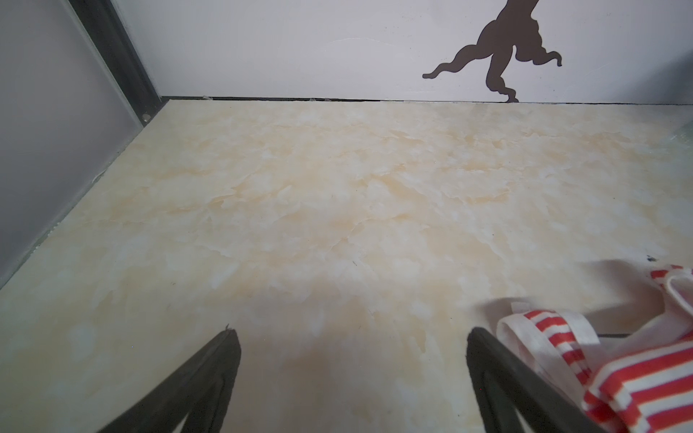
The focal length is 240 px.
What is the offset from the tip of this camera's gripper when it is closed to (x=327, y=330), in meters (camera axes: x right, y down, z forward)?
(-0.013, 0.028, 0.076)

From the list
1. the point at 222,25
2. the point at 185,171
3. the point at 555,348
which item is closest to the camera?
the point at 555,348

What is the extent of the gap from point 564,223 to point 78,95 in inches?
22.03

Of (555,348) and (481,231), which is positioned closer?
(555,348)

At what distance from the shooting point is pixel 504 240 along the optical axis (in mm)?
231

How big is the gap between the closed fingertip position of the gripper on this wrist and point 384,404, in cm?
7.9

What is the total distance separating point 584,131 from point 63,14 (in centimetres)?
71.4

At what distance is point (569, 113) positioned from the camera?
429mm

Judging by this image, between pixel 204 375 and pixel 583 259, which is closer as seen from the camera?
pixel 204 375

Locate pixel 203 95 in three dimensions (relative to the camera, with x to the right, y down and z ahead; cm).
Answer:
(-25.1, -18.6, 41.9)

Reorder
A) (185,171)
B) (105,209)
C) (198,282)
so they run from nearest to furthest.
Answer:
(198,282) → (105,209) → (185,171)

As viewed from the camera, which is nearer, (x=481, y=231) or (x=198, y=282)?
(x=198, y=282)

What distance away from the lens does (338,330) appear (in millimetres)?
170

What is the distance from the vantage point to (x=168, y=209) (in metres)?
0.235

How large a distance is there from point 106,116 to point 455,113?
502mm

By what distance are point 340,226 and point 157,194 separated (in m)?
0.190

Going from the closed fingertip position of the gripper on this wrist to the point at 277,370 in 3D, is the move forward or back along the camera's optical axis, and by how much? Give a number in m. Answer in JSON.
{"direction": "forward", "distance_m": 0.058}

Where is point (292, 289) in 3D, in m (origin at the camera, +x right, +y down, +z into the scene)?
(-0.043, 0.058, 0.188)

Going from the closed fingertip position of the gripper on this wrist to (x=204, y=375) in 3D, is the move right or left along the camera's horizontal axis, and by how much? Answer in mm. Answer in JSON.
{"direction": "left", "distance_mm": 44}

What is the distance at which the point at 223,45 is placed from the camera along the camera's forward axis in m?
0.378

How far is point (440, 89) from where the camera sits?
0.445 meters

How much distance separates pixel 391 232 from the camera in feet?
0.758

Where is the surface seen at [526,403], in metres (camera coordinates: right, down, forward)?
(0.048, 0.048, 0.065)

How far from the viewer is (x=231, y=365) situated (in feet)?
0.302

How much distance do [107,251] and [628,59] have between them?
79.9cm

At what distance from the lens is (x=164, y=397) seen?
6.3cm

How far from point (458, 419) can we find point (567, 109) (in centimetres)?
53.5
